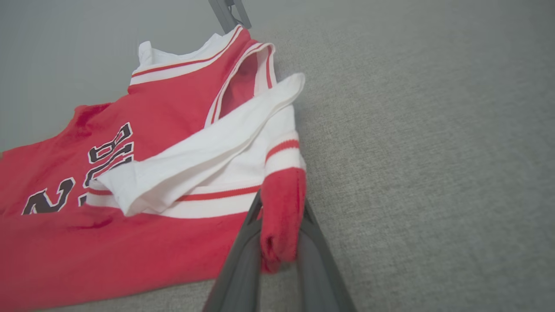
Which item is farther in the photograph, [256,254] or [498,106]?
[498,106]

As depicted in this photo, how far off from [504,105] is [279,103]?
0.373ft

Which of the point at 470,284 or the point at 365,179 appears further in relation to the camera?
the point at 365,179

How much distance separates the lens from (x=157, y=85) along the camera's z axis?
0.219 meters

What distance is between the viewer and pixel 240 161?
116mm

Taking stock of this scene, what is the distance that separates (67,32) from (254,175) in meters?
0.709

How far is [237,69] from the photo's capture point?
17.2 cm

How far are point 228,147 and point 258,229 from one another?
0.058m

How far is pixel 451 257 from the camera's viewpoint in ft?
0.247

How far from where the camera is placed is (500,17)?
14.7 centimetres

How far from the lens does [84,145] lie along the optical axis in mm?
215

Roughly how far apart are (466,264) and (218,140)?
122 millimetres

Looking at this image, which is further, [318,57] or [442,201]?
[318,57]

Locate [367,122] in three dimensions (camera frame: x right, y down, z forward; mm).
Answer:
(51, -18, 121)

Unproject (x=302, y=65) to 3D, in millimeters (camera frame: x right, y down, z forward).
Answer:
(21, -73, 175)

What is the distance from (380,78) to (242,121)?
0.309 feet

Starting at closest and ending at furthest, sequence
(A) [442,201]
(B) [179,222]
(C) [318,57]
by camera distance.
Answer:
(A) [442,201] < (B) [179,222] < (C) [318,57]

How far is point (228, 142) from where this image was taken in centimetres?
12.0

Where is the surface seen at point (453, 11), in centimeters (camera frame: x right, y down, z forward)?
(14.3, -11.6, 16.6)

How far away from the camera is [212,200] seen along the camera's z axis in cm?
11.3

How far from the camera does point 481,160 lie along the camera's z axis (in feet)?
0.293

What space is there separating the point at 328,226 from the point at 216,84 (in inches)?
5.81

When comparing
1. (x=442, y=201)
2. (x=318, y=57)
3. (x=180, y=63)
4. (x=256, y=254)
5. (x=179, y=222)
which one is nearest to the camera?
(x=256, y=254)
